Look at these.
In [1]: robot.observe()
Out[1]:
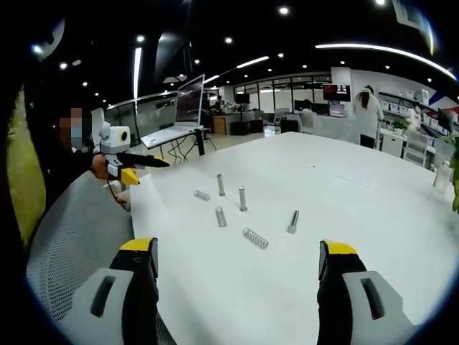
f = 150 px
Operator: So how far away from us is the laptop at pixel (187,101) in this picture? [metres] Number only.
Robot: 0.689
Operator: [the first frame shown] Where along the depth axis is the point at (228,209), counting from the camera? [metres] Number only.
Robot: 0.345
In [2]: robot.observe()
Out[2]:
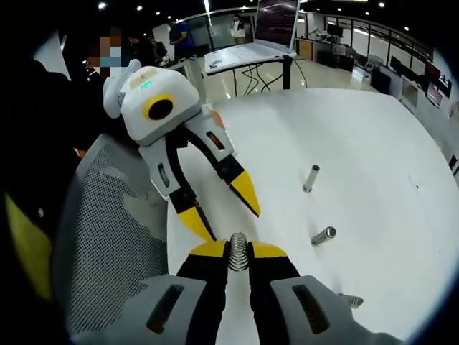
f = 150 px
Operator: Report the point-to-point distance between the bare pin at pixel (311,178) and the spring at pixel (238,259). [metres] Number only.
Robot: 0.163
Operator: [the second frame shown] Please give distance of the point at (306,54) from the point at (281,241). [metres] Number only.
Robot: 5.273
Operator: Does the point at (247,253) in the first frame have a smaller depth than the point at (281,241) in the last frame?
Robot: No
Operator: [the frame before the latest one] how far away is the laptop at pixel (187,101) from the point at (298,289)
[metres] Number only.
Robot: 0.827
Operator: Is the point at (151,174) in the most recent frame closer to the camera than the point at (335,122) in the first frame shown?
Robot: Yes
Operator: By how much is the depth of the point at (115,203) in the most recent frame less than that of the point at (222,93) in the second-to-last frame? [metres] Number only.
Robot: 5.421
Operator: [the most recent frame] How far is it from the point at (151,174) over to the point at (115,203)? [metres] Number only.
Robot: 0.120
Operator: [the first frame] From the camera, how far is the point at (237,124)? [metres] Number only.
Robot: 5.081
